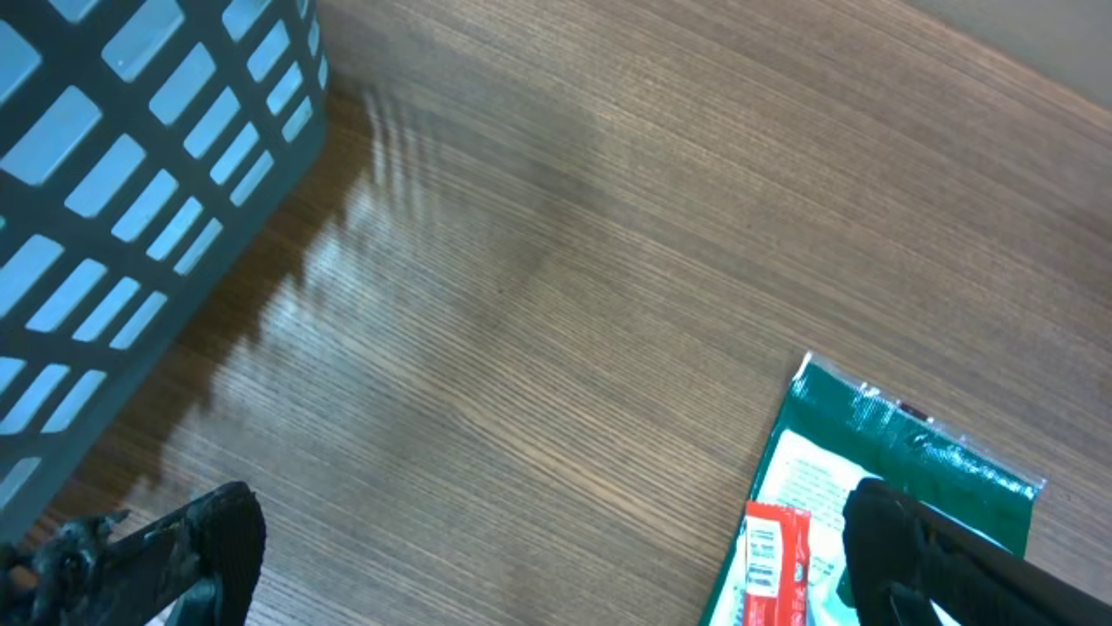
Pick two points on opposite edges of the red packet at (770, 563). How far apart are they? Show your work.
Real size: about 3.1 cm
Endpoints: (746, 563), (808, 563)
Apparent size = 808 - 746 = 62 px
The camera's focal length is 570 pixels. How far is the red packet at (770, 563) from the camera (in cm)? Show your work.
Distance from the camera = focal length * real size / apparent size = 570 * 3.1 / 62 = 28.5 cm
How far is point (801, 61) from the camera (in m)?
0.359
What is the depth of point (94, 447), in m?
0.258
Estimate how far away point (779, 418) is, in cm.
29.4
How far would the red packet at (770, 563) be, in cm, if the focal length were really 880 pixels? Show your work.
Distance from the camera = focal length * real size / apparent size = 880 * 3.1 / 62 = 44.0 cm
